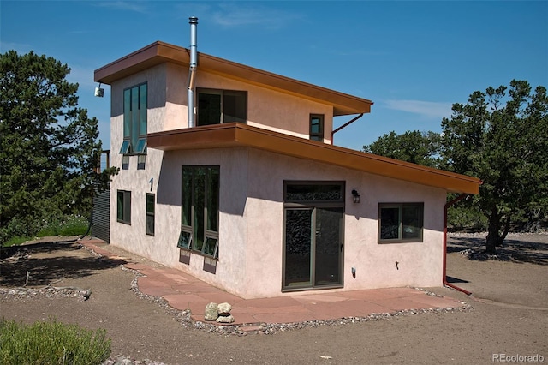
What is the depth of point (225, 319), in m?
8.39
